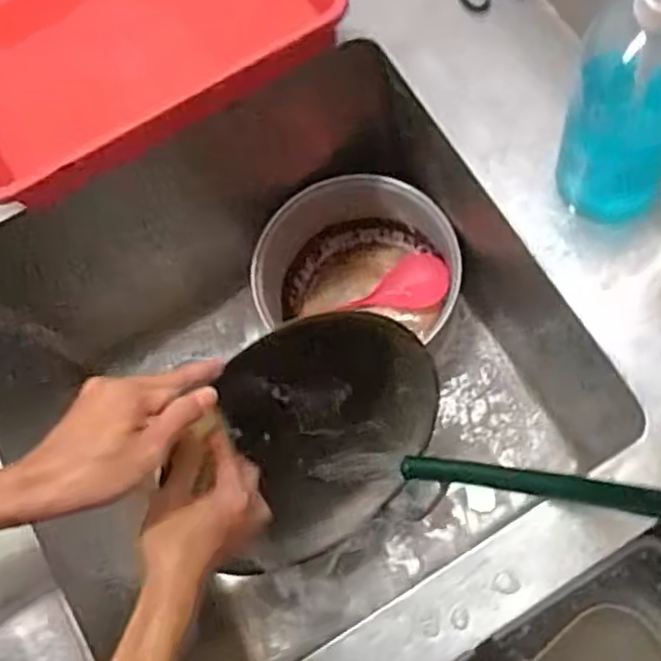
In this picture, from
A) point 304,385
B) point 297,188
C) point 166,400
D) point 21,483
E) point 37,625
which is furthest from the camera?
point 297,188

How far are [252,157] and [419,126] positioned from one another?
0.606 feet

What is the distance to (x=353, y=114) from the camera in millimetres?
753

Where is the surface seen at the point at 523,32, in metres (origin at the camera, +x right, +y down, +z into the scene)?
(0.181, -0.274, 0.625)

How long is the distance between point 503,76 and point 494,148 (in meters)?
0.070

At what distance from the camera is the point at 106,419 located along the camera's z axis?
1.551 feet

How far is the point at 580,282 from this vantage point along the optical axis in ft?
1.761

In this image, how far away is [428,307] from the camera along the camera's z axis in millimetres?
868

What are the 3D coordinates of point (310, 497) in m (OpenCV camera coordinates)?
(-0.018, 0.180, 0.727)

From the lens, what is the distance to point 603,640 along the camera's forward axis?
614 mm

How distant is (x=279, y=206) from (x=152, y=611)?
1.589 ft

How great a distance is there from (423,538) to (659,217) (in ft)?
1.524

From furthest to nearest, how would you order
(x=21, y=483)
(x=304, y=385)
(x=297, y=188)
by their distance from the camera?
(x=297, y=188), (x=304, y=385), (x=21, y=483)

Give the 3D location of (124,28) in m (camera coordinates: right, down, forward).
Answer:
(-0.192, -0.293, 0.747)

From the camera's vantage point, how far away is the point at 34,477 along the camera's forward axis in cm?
45.1

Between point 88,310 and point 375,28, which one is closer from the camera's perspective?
point 375,28

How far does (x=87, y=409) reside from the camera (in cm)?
48.0

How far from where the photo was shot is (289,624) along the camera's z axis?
0.774 m

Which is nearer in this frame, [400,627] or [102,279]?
[400,627]

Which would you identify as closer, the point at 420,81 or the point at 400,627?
the point at 400,627

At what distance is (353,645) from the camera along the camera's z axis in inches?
19.09

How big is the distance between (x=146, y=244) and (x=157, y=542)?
40.1 cm

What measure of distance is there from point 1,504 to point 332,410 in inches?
13.33
